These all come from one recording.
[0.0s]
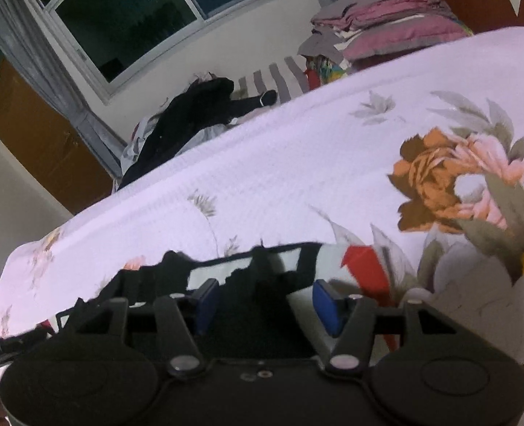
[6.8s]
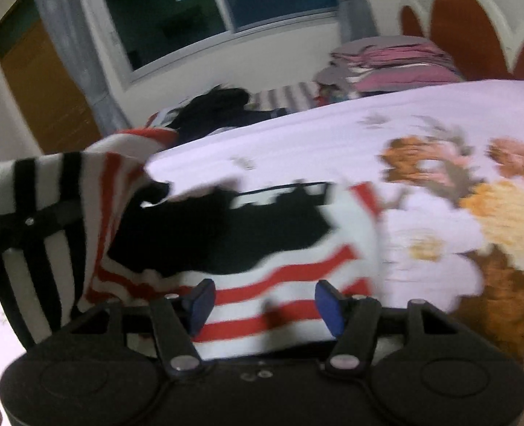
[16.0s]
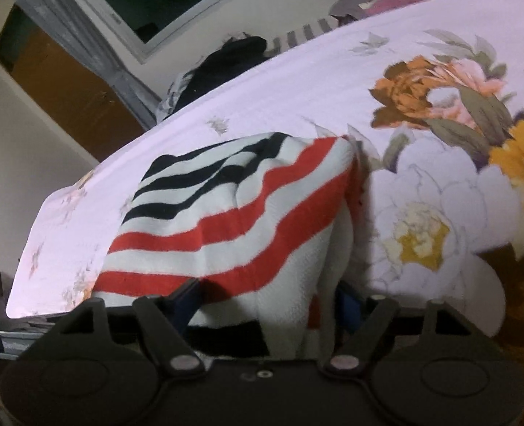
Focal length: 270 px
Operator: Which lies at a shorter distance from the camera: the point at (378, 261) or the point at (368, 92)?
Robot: point at (378, 261)
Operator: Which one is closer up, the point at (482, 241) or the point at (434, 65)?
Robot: point at (482, 241)
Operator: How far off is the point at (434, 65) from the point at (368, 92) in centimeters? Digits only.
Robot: 7.9
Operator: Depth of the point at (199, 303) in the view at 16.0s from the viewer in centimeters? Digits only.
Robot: 12.7
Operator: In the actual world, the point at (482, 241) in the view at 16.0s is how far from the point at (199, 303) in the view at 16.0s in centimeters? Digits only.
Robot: 15.4
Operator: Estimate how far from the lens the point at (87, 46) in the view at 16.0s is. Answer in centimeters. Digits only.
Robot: 138.6
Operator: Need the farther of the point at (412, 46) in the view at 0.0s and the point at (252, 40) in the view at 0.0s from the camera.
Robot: point at (252, 40) in the view at 0.0s
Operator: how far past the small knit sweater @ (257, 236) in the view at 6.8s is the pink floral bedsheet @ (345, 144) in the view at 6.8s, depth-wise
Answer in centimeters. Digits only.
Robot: 10.7
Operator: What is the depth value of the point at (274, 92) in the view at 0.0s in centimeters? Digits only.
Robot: 113.9
